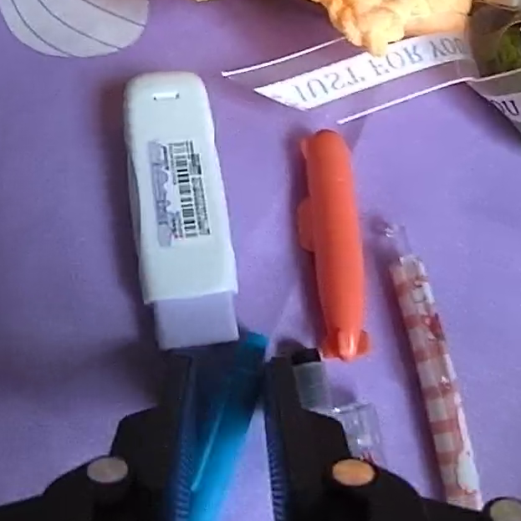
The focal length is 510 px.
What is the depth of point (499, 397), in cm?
13.2
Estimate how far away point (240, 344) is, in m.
0.13
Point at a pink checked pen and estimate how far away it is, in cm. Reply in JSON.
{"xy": [412, 288], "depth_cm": 13.5}
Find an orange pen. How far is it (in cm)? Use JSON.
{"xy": [329, 221], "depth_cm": 13.6}
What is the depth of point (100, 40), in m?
0.16
